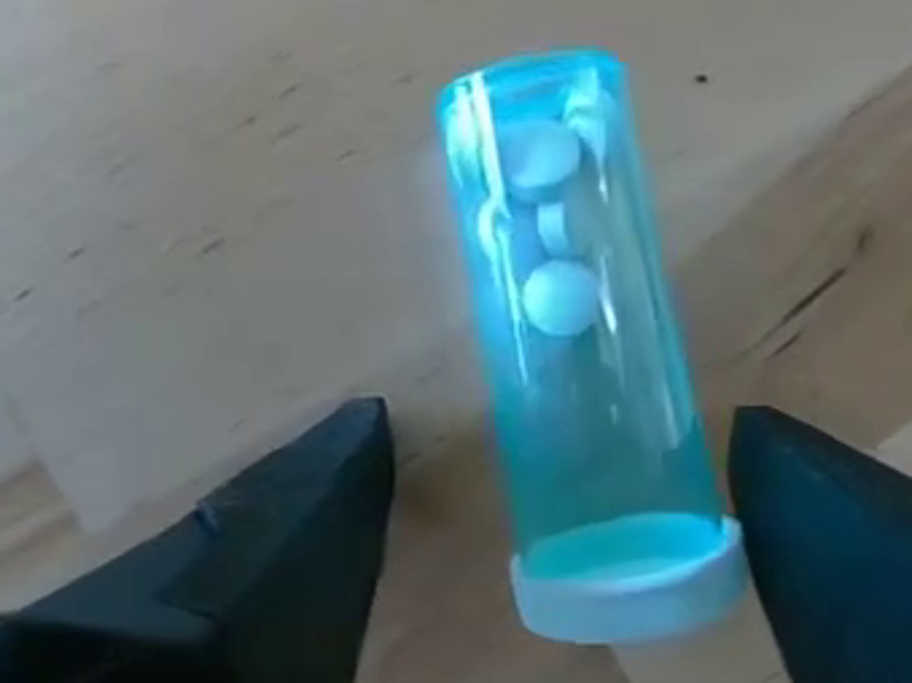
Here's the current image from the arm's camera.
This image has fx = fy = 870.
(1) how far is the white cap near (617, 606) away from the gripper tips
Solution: 2.2 centimetres.
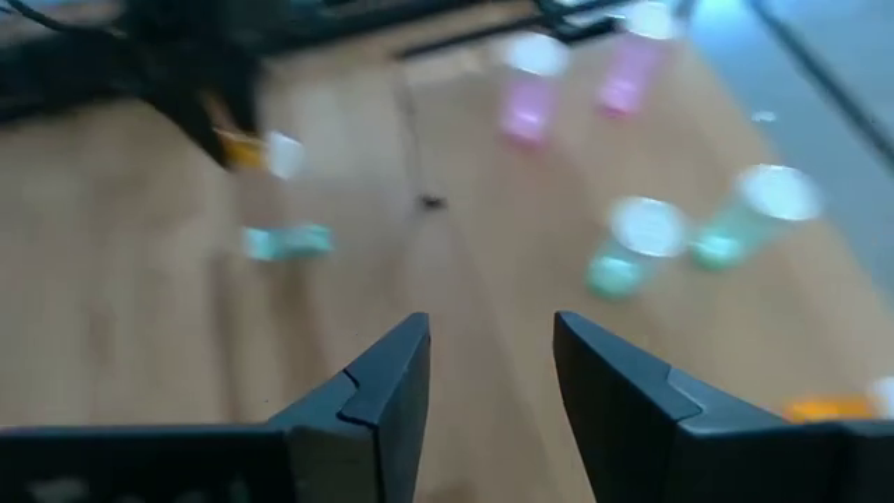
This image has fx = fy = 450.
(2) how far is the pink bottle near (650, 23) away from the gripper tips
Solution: 20.2 centimetres.
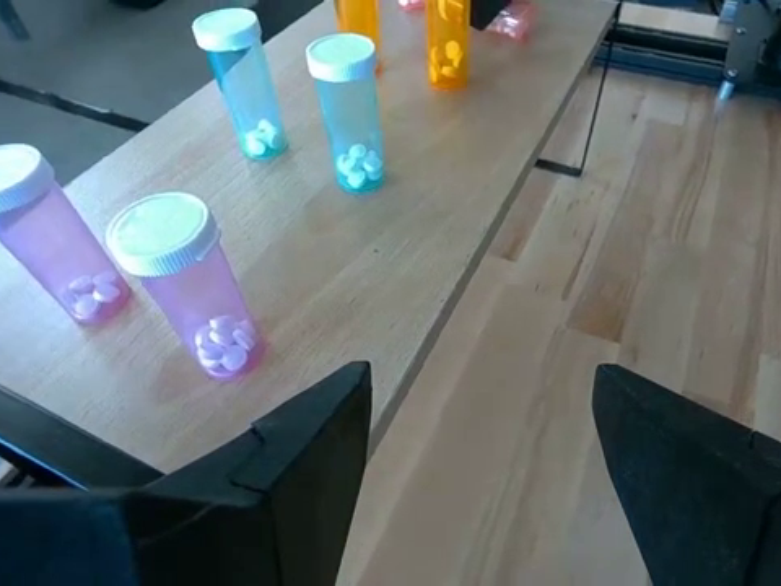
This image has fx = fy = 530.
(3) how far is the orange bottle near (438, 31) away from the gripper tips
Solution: 22.9 centimetres.
